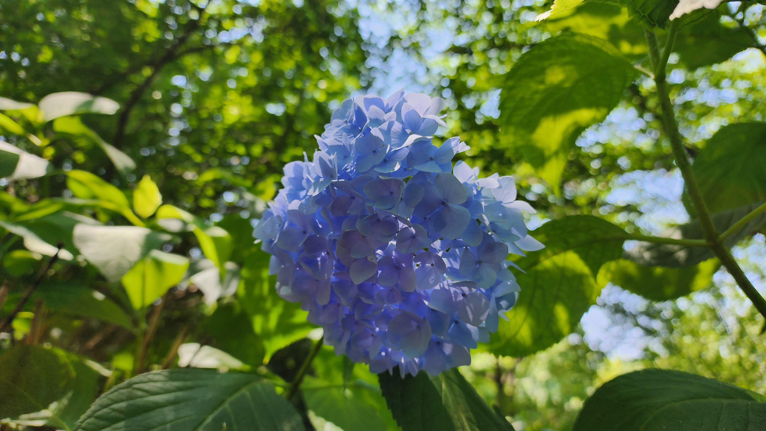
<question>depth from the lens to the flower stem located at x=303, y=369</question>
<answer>31.4 cm</answer>
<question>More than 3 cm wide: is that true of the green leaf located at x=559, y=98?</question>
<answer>yes</answer>
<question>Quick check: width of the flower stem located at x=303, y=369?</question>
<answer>0.6 cm</answer>
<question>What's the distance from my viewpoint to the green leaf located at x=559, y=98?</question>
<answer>34.6 cm</answer>
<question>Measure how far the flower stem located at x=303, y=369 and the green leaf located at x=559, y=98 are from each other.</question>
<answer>26.4 cm</answer>
